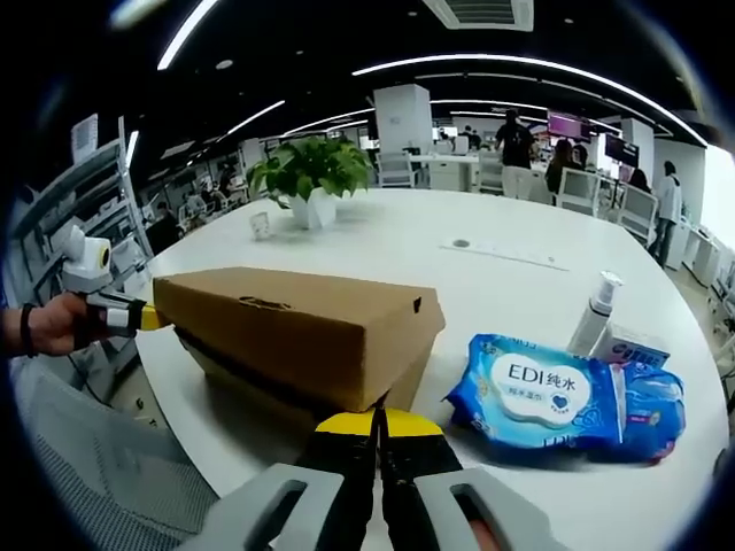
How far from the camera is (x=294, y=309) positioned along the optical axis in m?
0.113

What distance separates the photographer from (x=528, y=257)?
0.443m

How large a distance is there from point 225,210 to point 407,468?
19.532ft

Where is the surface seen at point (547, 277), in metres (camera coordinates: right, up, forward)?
(0.318, 0.034, 0.379)

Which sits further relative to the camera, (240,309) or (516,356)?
(516,356)

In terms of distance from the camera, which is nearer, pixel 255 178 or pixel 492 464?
pixel 492 464

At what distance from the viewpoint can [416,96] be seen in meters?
3.926

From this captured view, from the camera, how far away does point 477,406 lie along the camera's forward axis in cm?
17.1

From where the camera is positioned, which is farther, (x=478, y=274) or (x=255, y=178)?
(x=255, y=178)

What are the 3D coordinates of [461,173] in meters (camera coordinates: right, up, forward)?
(1.081, 1.592, 2.773)

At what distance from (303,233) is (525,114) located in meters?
6.489

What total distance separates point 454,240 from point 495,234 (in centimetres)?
12.4

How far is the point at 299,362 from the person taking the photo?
113 millimetres

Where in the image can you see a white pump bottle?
(594, 312)

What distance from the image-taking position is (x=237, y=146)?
456.9 cm

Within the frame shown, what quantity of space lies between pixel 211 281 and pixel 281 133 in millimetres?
6788

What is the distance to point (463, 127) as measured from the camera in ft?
16.272

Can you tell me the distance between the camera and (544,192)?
2151 millimetres
